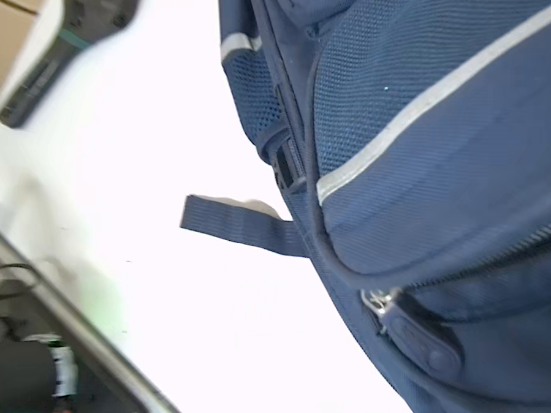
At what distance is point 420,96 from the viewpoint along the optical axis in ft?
0.401

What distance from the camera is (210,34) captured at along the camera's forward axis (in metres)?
0.376

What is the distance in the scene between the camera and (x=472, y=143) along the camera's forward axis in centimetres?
10.3

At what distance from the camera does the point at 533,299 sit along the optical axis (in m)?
0.105

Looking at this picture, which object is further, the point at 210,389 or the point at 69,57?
the point at 69,57

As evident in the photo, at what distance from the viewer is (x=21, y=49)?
0.581 metres

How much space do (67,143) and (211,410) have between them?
27.0cm

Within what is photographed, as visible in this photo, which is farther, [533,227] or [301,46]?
[301,46]

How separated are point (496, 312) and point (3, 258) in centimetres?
46.5

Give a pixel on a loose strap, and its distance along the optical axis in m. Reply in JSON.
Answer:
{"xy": [234, 224], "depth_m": 0.327}

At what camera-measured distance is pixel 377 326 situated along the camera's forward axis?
138 millimetres

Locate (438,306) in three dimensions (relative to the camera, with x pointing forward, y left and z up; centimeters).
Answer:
(12.2, -5.2, -3.0)

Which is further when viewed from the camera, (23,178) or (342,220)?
(23,178)

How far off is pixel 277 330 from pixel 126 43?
11.20 inches

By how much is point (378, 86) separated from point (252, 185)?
19.4 centimetres

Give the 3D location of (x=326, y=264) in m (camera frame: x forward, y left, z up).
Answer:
(0.142, -0.018, -0.019)

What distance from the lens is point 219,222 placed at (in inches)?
13.21

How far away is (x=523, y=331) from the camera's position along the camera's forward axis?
0.351 feet
